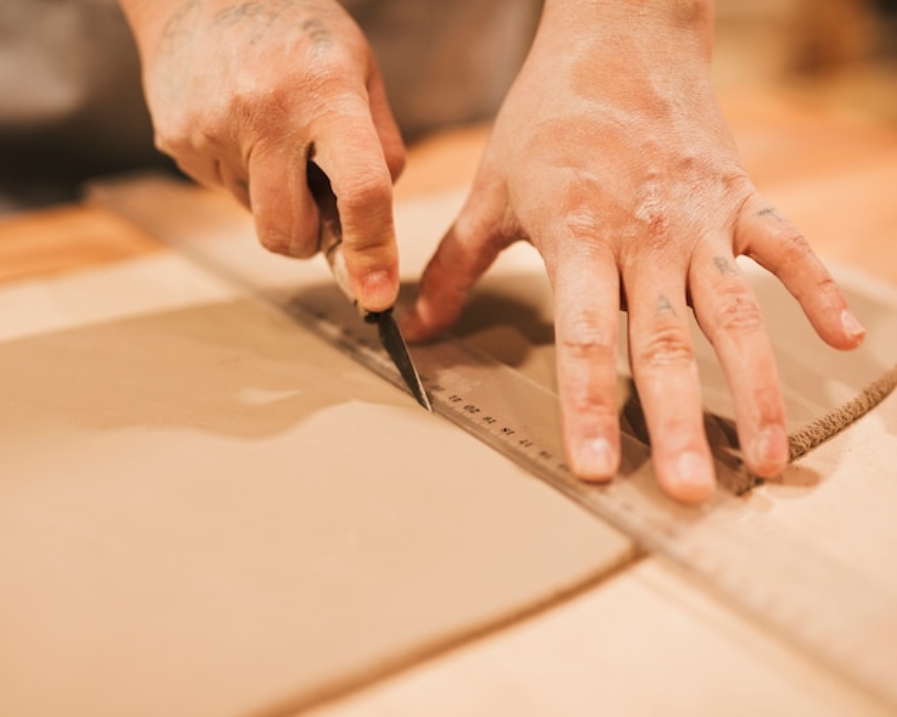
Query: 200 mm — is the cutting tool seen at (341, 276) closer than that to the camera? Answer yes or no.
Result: no
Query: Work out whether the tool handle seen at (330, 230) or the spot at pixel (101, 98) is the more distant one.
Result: the spot at pixel (101, 98)
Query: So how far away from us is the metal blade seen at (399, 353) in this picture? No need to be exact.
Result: 407 mm
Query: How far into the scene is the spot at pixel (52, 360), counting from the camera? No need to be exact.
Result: 410 mm
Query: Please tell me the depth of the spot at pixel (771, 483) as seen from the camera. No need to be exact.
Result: 362 mm
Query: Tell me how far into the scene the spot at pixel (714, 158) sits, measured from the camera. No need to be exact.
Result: 392 mm
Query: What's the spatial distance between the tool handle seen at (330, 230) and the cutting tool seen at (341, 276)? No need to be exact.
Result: 17 mm
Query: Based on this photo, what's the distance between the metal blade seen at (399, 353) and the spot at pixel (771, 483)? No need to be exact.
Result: 120 mm
